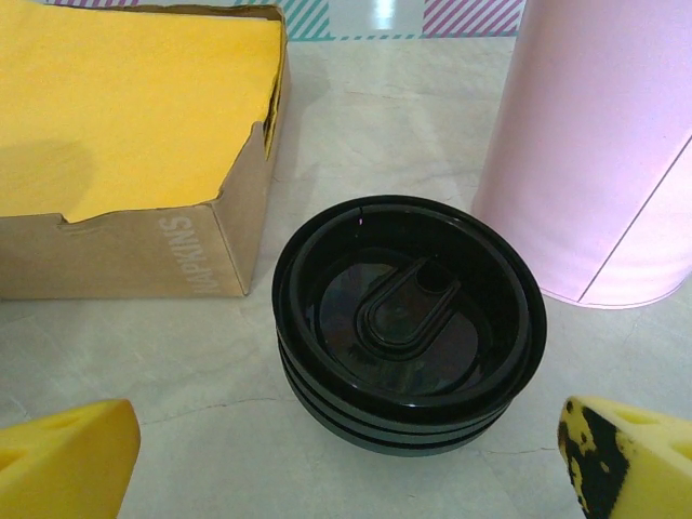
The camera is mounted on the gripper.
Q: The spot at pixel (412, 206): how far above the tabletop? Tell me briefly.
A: The spot at pixel (412, 206) is 4.8 cm above the tabletop.
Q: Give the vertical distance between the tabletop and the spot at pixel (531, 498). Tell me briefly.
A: Relative to the tabletop, the height of the spot at pixel (531, 498) is 0.0 cm.
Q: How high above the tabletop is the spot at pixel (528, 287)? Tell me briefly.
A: Relative to the tabletop, the height of the spot at pixel (528, 287) is 4.2 cm.
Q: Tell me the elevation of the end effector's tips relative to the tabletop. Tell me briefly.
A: To bring its tips level with the tabletop, the hand must descend 6.8 cm.
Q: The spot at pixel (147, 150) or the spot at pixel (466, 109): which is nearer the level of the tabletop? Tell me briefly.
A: The one that's lower is the spot at pixel (466, 109).
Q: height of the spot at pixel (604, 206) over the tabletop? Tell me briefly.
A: The spot at pixel (604, 206) is 5.5 cm above the tabletop.
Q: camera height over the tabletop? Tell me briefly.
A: The lens's height over the tabletop is 16.2 cm.
